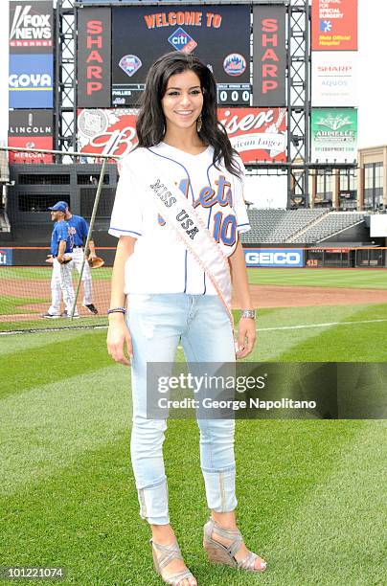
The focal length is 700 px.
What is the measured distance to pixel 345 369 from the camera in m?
7.10

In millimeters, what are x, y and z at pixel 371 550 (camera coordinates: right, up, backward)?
(760, -1100, -2979)

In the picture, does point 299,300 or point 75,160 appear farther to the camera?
point 75,160

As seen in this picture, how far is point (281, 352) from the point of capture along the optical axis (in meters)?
7.96

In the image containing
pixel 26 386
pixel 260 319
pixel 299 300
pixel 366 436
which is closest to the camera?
pixel 366 436

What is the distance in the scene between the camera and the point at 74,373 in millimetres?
6926

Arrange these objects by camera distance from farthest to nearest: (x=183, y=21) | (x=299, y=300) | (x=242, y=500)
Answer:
(x=183, y=21), (x=299, y=300), (x=242, y=500)

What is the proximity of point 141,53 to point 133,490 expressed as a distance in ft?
166

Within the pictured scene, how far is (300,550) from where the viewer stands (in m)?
2.98

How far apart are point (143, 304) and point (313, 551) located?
51.6 inches

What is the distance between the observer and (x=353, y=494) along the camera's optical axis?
3662 mm

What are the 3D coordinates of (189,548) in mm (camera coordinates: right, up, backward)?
(-19, -1103, -3010)

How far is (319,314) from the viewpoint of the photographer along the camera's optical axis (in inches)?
508

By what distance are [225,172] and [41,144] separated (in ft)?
177

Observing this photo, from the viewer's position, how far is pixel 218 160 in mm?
2799

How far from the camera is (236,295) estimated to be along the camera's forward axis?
3.00m

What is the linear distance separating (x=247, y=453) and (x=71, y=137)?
52.8 meters

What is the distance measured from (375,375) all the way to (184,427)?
2.43 meters

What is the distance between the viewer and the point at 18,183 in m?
52.1

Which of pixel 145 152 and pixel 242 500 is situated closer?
pixel 145 152

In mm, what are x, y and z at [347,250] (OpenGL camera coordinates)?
(9046, 2508, -40969)

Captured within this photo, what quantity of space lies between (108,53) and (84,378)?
48439mm
